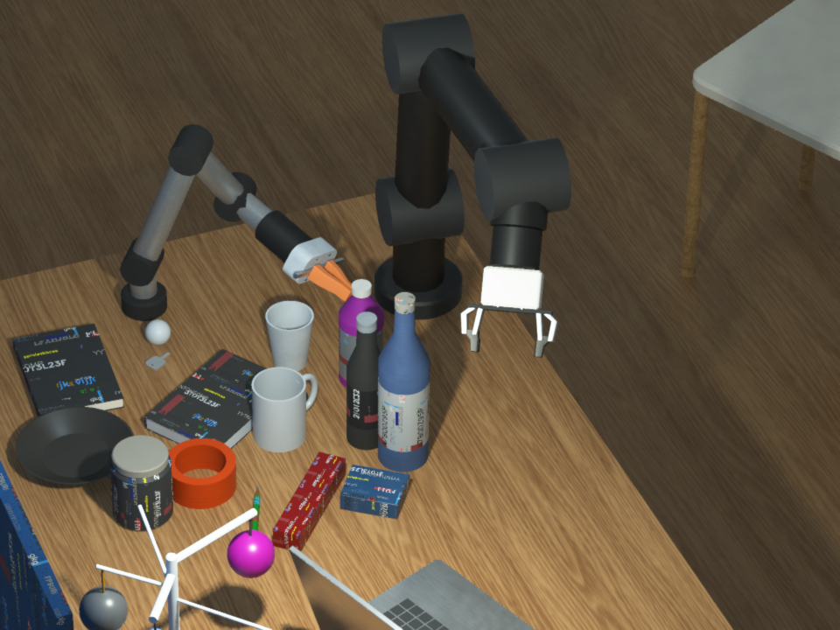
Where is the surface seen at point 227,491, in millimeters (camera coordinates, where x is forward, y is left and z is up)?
(4951, 283, -260)

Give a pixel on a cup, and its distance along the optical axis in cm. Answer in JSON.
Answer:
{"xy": [290, 333], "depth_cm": 513.3}

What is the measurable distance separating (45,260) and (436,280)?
138.5 centimetres

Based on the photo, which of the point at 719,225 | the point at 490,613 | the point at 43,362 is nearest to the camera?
the point at 490,613

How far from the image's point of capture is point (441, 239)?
17.248 ft

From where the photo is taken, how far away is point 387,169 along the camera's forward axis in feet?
22.002

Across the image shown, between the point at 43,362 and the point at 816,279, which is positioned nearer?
the point at 43,362

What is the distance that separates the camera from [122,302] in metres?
5.290

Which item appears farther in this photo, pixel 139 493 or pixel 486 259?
pixel 486 259

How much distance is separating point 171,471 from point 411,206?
611 mm

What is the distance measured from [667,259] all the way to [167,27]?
1.280 meters

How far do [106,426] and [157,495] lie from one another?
9.43 inches

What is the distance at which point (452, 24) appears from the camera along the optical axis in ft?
16.372

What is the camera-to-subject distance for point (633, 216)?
659.4cm

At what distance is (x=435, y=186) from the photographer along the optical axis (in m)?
5.167

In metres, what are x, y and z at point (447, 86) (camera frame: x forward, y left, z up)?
(4.930, -0.041, 0.336)

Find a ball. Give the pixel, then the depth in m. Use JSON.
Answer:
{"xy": [103, 609], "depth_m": 4.541}

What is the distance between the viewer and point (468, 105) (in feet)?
16.076

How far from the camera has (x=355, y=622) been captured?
457.3 cm
